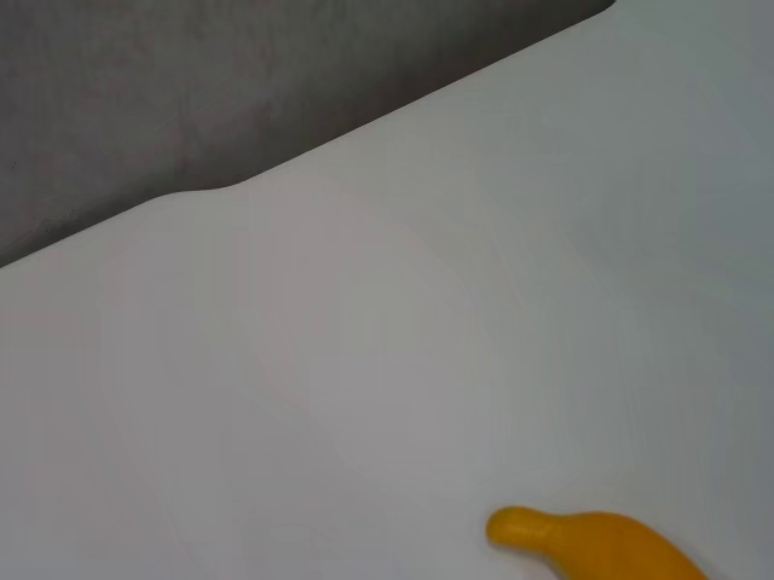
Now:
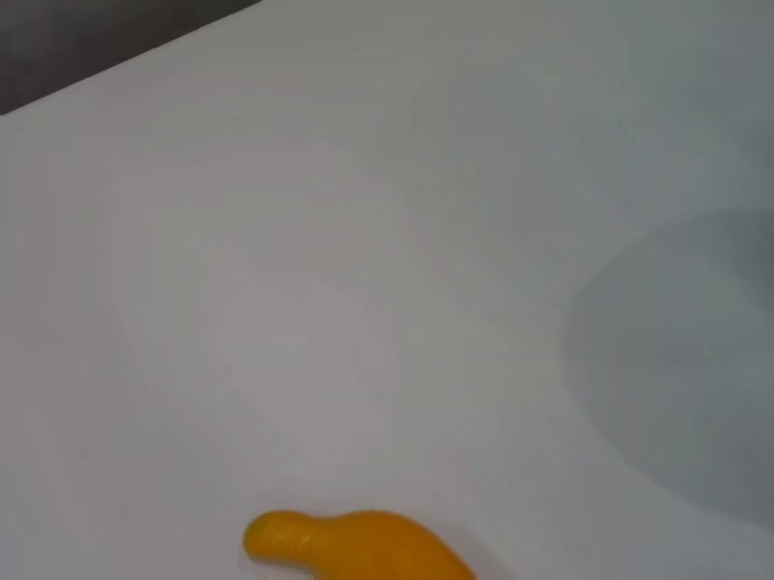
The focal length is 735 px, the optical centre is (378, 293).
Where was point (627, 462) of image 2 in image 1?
out of view
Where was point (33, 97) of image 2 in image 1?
[282, 158]
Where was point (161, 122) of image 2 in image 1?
[393, 180]
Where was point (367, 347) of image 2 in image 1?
[586, 377]
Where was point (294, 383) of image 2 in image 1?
[522, 404]
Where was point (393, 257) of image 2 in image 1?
[606, 300]
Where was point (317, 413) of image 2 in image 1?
[544, 430]
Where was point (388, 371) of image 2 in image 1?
[607, 399]
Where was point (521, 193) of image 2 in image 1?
[727, 247]
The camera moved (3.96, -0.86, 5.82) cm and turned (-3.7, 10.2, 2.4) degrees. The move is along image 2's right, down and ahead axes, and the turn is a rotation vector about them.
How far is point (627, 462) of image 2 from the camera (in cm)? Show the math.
Same point in image 1: out of view, so can't triangulate
Depth: about 26.1 cm
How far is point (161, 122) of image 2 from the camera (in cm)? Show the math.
Same point in image 1: (393, 180)
Lens distortion: small
Without the rotation = (393, 180) rotated by (3.7, -10.2, -2.4) degrees = (255, 131)
Shift in x = 255 - 161 = 94 px
Pixels from centre = 255 - 378 = -123 px
Depth = (focal length * move right - pixels from centre * move ahead) / shift = (735 * 3.96 - (-123) * 5.82) / 94 = (2910.6 - (-715.86)) / 94 = 3626.46 / 94 = 38.6 cm
